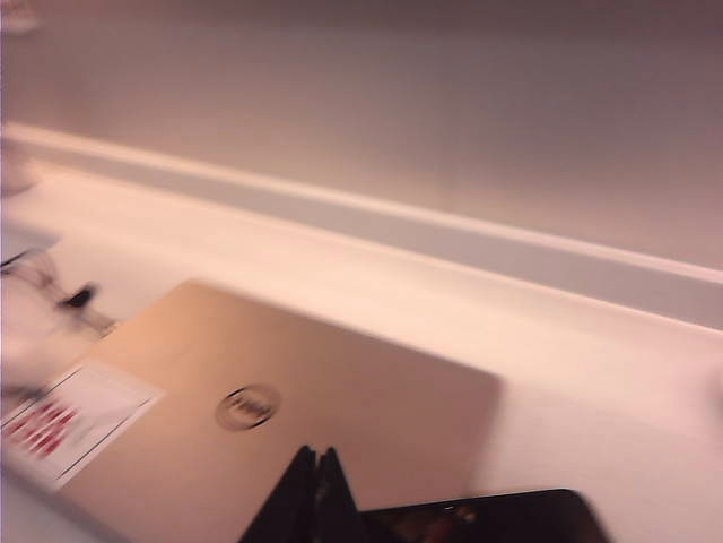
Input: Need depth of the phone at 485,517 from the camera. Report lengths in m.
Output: The phone at 485,517 is at a depth of 0.301m.
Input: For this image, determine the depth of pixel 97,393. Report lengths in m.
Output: The depth of pixel 97,393 is 0.396m.
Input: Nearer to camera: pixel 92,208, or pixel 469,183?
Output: Looking at pixel 92,208 and pixel 469,183, what sits nearer the lens is pixel 469,183.
